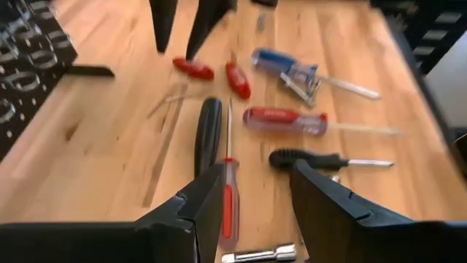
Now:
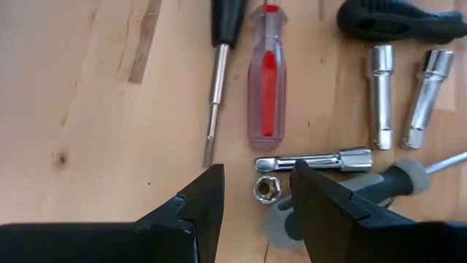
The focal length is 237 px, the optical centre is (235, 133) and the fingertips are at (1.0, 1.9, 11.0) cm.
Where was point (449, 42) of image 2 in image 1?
[339, 169]
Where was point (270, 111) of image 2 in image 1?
[228, 222]
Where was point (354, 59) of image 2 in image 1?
[284, 184]
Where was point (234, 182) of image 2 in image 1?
out of view
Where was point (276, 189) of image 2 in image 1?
out of view
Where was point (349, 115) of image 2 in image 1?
[283, 221]
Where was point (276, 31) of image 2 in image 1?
[232, 172]
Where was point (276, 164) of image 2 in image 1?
[235, 258]
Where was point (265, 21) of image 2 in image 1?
[225, 167]
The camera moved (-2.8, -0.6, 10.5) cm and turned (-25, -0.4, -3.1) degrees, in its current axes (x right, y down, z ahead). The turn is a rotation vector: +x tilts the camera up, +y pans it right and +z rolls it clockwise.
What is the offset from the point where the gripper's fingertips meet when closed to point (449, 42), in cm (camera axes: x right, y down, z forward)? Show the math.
Same point in image 1: (339, 169)
Lens distortion: small
Without the rotation = (339, 169) rotated by (25, 0.4, 3.1) degrees = (344, 69)
Parallax in x = 344 - 449 = -105 px
Pixels from centre = 344 - 235 = 109 px
Depth = (focal length · move right - pixels from centre · move ahead) / parallax = (237 · (-2.8) - 109 · 10.5) / (-105) = (-663.6 - 1144.5) / (-105) = -1808.1 / (-105) = 17.2 cm
Right of the camera ≈ 15.8 cm
Down from the camera ≈ -6.7 cm
From the fingertips = (right, down, depth) - fingertips = (15.8, -6.7, 17.2) - (1.0, 1.9, 11.0) = (14.8, -8.6, 6.2) cm
Between the fingers? no
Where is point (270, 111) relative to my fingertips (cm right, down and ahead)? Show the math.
Same point in image 1: (228, 222)
Lens distortion: small
Without the rotation = (228, 222) rotated by (25, 0.4, 3.1) degrees = (228, 114)
Parallax in x = 228 - 270 = -42 px
Pixels from centre = 228 - 235 = -7 px
Depth = (focal length · move right - pixels from centre · move ahead) / parallax = (237 · (-2.8) - (-7) · 10.5) / (-42) = (-663.6 - (-73.5)) / (-42) = -590.1 / (-42) = 14.1 cm
Right of the camera = (x - centre x) · depth / focal length = (270 - 235) · 14.1 / 237 = 2.1 cm
Down from the camera = (y - centre y) · depth / focal length = (111 - 133) · 14.1 / 237 = -1.3 cm
From the fingertips = (right, down, depth) - fingertips = (2.1, -1.3, 14.1) - (1.0, 1.9, 11.0) = (1.1, -3.2, 3.1) cm
Between the fingers? no
